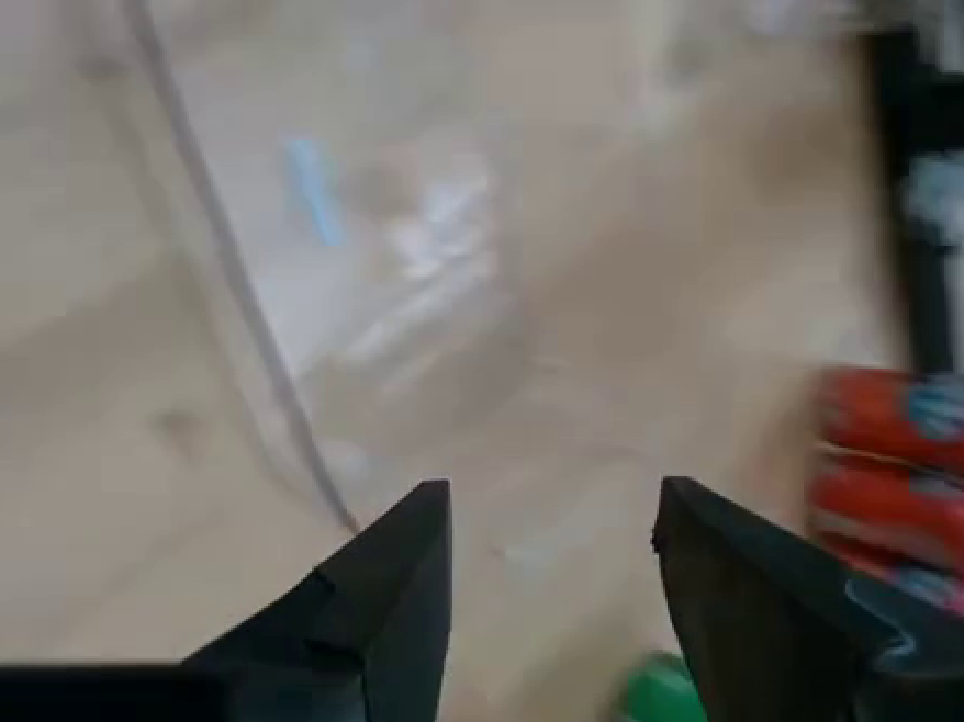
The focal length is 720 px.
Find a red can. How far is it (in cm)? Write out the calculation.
Location: (958, 424)
Opposite edges: (917, 463), (940, 376)
Size in pixels = √((940 − 917)² + (463 − 376)²) = 90 px
Actual size ≈ 6.1 cm
Depth = focal length × actual size / size in pixels = 720 × 6.1 / 90 = 48.8 cm
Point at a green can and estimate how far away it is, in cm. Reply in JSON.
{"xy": [659, 716], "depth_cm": 41.3}
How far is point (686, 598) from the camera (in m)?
0.096
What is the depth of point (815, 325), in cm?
53.1
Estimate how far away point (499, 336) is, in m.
0.352
